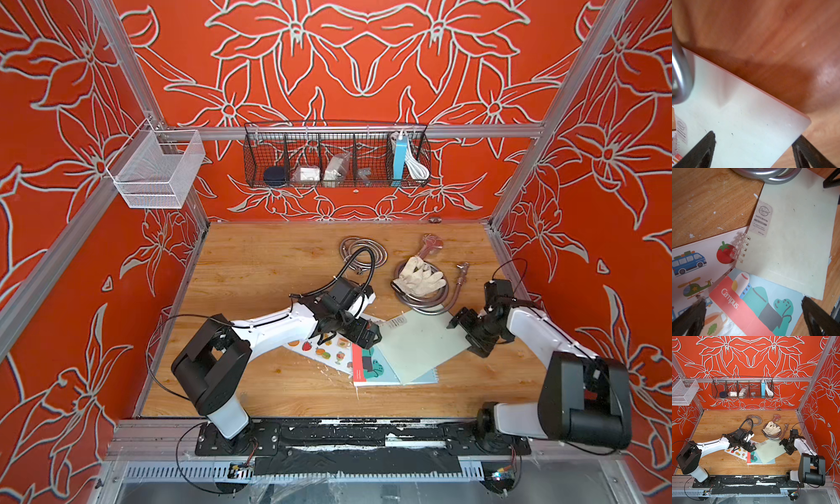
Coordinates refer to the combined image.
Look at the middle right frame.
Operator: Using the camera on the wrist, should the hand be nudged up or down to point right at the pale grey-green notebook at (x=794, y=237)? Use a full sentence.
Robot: For the jaws to point directly at the pale grey-green notebook at (x=794, y=237), the camera frame direction is up.
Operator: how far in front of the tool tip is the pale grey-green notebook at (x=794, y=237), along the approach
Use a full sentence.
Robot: Measured along the approach axis, the fingertips are short of the pale grey-green notebook at (x=794, y=237) by 119 millimeters.
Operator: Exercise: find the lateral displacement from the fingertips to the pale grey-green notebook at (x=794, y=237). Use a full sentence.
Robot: The sideways correction needed to align the end effector with the pale grey-green notebook at (x=794, y=237) is 89 millimeters to the right.
